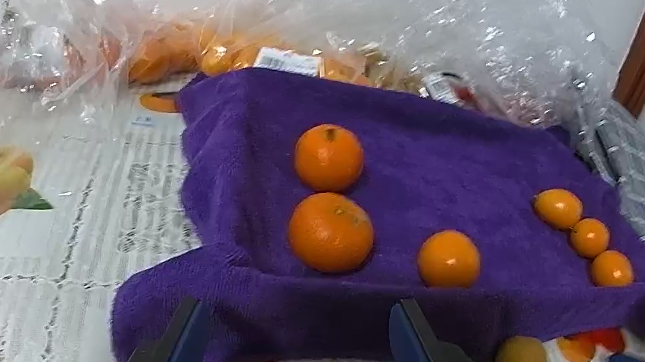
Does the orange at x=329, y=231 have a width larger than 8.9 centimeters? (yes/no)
No
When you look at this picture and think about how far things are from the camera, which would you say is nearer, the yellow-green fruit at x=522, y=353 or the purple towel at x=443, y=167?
The yellow-green fruit
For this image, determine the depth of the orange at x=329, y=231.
17.8 centimeters
